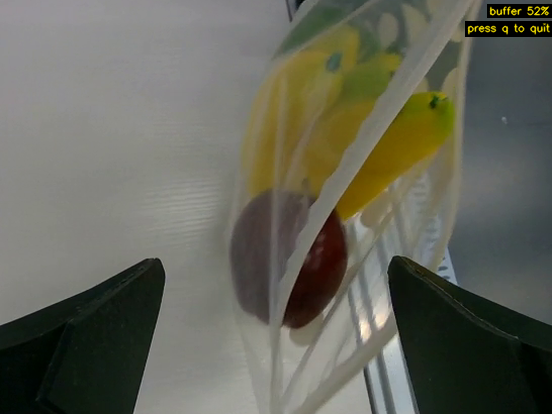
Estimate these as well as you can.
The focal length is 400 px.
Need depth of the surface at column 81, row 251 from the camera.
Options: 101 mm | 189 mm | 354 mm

354 mm

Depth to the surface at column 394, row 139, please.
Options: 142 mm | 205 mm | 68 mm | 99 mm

205 mm

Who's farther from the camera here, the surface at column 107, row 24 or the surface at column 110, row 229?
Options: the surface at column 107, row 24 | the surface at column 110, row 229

the surface at column 107, row 24

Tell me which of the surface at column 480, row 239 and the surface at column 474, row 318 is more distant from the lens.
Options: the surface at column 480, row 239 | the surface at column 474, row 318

the surface at column 480, row 239

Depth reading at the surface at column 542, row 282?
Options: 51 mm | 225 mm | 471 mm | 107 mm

471 mm

